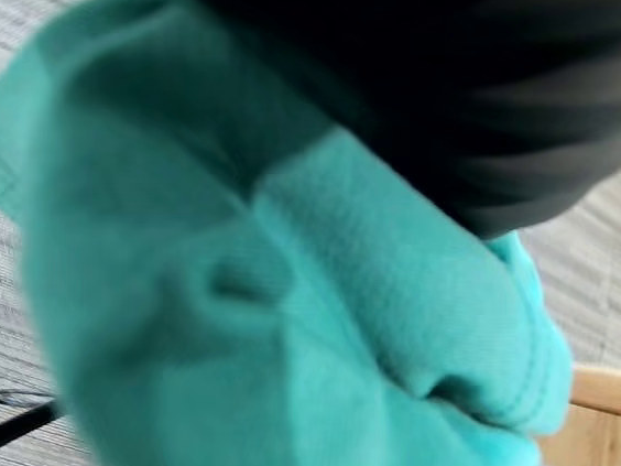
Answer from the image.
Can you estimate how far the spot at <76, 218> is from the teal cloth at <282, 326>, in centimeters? 4.4 cm
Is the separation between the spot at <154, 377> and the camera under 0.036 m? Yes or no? no
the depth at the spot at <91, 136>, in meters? 0.063 m
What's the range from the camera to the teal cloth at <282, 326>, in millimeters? 62 mm
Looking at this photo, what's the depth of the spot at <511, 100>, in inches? 2.4 in
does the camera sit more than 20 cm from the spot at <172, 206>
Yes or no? no
